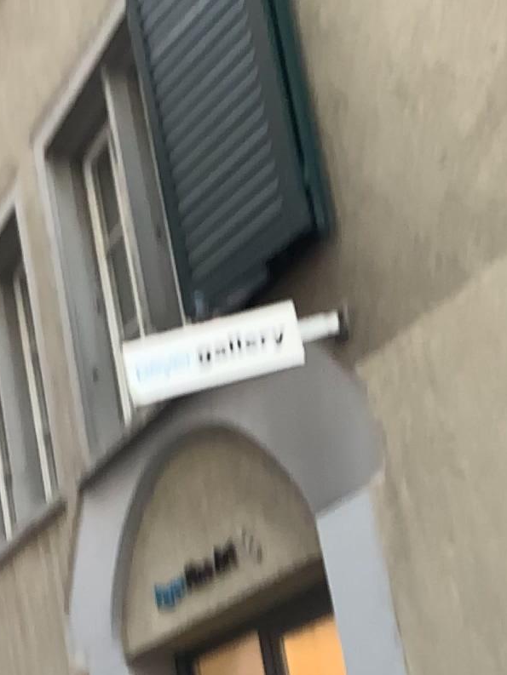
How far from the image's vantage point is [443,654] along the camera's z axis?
12.4ft

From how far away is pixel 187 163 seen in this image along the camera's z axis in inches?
192

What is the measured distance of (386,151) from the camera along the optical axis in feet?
13.5

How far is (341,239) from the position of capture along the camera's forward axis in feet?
14.1

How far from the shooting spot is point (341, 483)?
14.0 feet

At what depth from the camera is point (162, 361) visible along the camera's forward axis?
4.51 metres
